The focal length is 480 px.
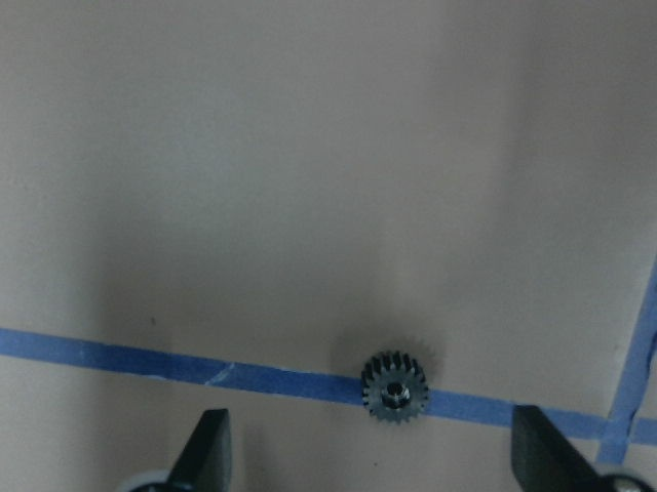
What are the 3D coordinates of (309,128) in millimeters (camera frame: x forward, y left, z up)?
(145, 7, 37)

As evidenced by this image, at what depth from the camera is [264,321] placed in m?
0.159

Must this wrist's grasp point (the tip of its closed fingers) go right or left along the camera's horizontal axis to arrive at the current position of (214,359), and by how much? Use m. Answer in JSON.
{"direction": "left", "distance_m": 0.052}

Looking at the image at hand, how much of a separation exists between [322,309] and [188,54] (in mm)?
89

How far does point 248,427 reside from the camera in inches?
6.57

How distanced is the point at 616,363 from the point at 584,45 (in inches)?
4.05

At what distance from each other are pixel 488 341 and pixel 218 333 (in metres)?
0.090

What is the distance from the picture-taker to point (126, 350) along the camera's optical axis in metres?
0.161

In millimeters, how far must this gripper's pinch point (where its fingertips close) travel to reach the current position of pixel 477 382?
39

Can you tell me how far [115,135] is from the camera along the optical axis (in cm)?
14.7

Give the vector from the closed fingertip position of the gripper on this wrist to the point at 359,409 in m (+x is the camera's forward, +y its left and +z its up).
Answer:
(0.004, 0.003, 0.001)

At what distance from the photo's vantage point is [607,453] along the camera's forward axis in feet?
0.548

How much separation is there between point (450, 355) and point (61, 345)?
13.2 cm

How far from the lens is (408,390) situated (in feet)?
0.504

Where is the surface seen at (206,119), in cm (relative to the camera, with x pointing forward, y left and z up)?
(14.5, 3.8, 3.9)

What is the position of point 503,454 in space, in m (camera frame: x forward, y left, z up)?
(0.167, -0.061, -0.073)

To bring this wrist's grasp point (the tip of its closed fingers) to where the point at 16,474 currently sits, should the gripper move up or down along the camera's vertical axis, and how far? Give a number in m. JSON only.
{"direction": "down", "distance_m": 0.025}

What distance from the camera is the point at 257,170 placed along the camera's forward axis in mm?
148

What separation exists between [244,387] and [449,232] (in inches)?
3.41

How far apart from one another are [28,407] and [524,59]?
20.0 centimetres

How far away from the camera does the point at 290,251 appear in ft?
0.504

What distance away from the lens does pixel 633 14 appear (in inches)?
5.41
